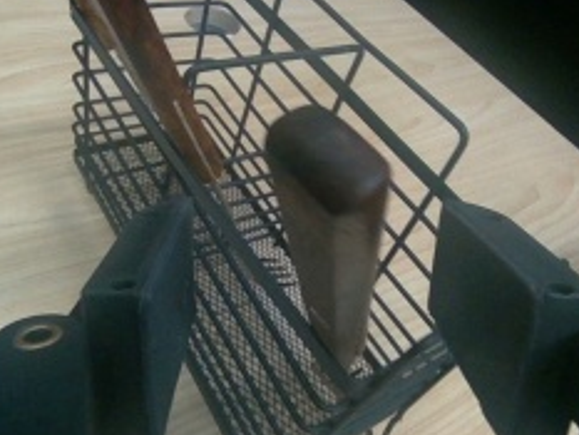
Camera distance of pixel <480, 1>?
140.1 centimetres
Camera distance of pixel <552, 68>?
128.5 centimetres
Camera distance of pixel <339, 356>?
13.4 centimetres
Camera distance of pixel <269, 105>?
41.5 centimetres
